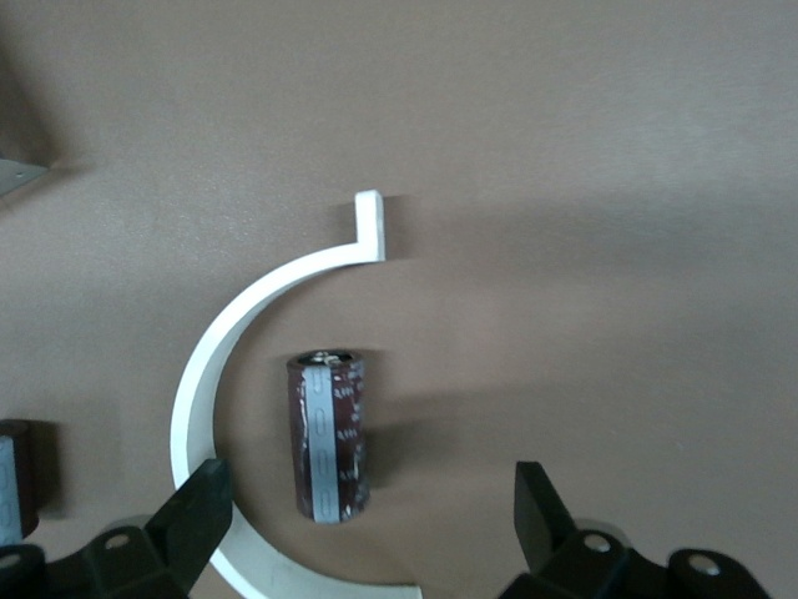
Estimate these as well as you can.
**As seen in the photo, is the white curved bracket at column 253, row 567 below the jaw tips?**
Yes.

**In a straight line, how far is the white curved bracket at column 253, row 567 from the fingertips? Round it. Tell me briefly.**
Measured from the fingertips, the white curved bracket at column 253, row 567 is 3 inches away.

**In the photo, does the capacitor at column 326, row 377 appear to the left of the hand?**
yes

